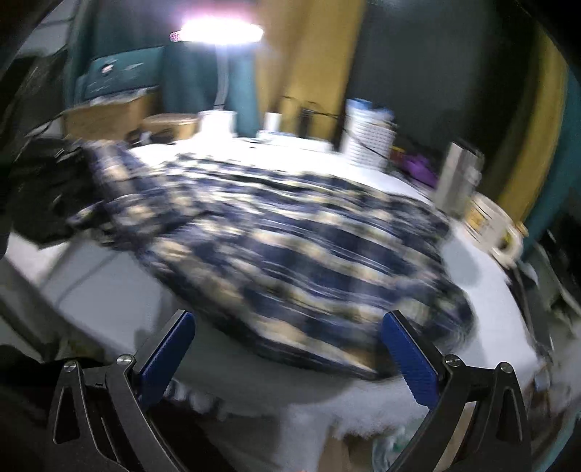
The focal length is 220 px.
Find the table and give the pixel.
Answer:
(483, 290)

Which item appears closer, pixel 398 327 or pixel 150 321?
pixel 398 327

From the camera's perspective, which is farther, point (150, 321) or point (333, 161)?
point (333, 161)

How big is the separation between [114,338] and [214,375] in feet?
0.265

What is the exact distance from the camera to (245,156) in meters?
0.426

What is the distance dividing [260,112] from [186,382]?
1.877 ft

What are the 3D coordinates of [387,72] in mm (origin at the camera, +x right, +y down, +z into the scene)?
(257, -459, 409)

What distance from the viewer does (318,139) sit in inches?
21.09

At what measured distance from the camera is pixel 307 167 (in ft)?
1.392

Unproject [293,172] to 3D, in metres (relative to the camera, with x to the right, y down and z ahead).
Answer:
(0.007, -0.122, 0.351)

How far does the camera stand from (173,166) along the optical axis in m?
0.326

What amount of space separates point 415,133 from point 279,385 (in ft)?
2.192

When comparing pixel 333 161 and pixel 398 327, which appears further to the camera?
pixel 333 161

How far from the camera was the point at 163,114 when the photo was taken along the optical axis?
0.467m

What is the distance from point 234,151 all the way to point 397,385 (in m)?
0.481

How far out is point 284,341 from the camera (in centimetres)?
12.4

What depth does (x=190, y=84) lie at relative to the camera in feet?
1.426

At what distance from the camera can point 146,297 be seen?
150mm
